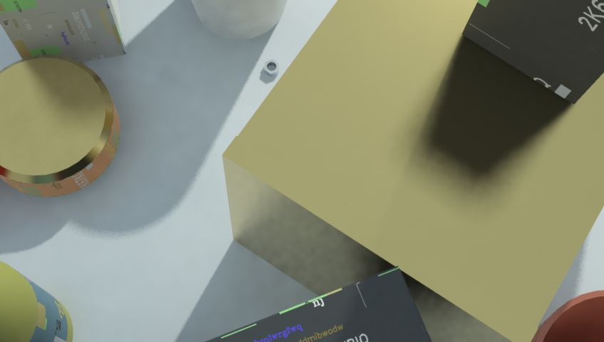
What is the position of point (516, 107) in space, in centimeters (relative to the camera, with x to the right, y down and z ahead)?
(9.9, -2.9, 37.5)

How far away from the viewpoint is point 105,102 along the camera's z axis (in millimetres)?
498

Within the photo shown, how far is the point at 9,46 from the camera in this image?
21.45 inches

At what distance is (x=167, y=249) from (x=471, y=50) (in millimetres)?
230

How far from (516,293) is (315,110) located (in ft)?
0.390

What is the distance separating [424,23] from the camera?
1.267ft

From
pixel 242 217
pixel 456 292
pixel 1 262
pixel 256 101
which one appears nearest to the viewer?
pixel 456 292

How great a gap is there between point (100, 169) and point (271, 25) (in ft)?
0.492

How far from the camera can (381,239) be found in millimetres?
351

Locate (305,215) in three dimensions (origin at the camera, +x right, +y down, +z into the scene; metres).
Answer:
(0.002, 0.020, 0.363)

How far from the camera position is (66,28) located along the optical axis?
0.499m

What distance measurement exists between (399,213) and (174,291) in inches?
7.67

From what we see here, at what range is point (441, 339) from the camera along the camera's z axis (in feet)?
1.346

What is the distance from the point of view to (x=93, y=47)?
528mm

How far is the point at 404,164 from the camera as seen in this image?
1.192 feet

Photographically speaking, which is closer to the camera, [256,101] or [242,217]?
[242,217]

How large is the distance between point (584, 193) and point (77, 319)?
0.301m

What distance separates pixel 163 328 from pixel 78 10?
197mm

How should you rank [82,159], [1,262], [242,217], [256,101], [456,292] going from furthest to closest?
[256,101] → [82,159] → [242,217] → [1,262] → [456,292]

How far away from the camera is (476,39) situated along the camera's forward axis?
381 millimetres

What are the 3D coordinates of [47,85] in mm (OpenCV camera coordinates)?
(-156, -53, 500)
